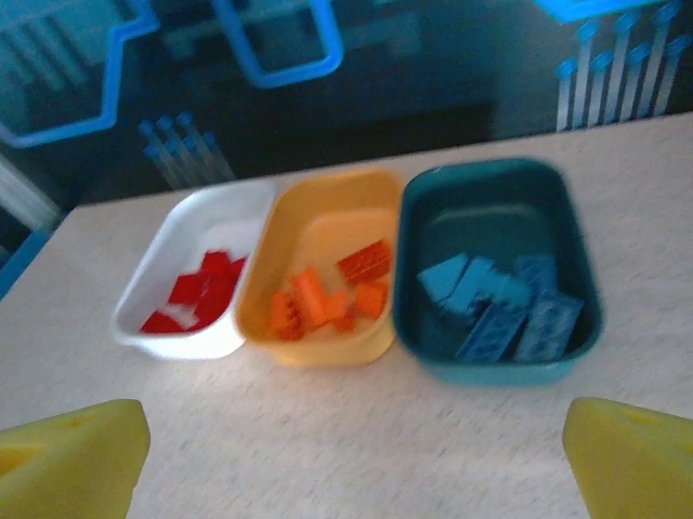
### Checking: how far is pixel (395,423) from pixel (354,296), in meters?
Roughly 0.147 m.

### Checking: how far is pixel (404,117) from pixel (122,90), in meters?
Roughly 0.407 m.

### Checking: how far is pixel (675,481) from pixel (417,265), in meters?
Roughly 0.401 m.

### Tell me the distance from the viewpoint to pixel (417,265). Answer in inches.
Estimated at 18.2 in.

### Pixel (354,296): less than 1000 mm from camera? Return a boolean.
true

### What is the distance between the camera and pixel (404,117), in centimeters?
Maybe 57.6 cm.

